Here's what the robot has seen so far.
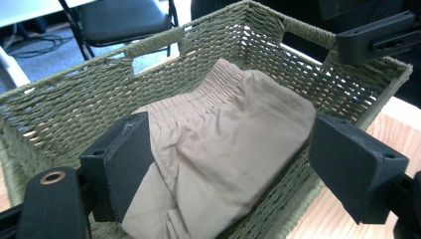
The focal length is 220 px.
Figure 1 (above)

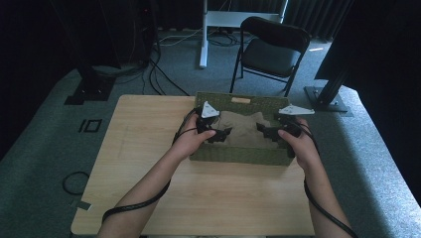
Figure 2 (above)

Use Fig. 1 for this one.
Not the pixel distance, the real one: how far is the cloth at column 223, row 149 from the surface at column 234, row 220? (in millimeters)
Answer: 78 millimeters
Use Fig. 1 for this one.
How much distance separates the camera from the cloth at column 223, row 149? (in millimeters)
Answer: 259 millimeters
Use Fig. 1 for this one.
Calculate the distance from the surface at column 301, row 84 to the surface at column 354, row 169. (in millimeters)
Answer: 322 millimeters
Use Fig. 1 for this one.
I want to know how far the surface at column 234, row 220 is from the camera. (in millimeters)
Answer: 231 millimeters
